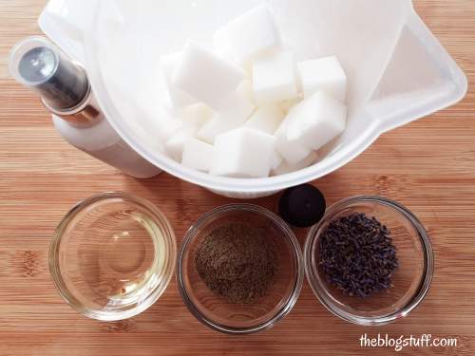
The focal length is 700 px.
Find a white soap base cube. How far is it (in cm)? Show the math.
Pixel: (206, 76)
Edges: (179, 61), (234, 91)
Apparent span = √((234 - 179)² + (91 - 61)²) = 63 px
Real span ≈ 2.8 cm
Distance = focal length × real span / apparent span = 700 × 2.8 / 63 = 31.1 cm
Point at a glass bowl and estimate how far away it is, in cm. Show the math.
Pixel: (402, 277)
Edges: (351, 321), (402, 206)
Apparent span = √((402 - 351)² + (321 - 206)²) = 126 px
Real span ≈ 6.0 cm
Distance = focal length × real span / apparent span = 700 × 6.0 / 126 = 33.3 cm
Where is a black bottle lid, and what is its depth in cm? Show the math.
Pixel: (302, 206)
Edges: (278, 209), (325, 203)
Apparent span = √((325 - 278)² + (209 - 203)²) = 47 px
Real span ≈ 2.2 cm
Distance = focal length × real span / apparent span = 700 × 2.2 / 47 = 32.8 cm
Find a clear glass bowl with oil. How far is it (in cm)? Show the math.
Pixel: (112, 255)
Edges: (72, 307), (153, 205)
Apparent span = √((153 - 72)² + (307 - 205)²) = 130 px
Real span ≈ 6.5 cm
Distance = focal length × real span / apparent span = 700 × 6.5 / 130 = 35.0 cm
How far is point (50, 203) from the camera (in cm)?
35.0
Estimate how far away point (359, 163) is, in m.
0.349
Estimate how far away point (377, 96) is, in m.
0.300
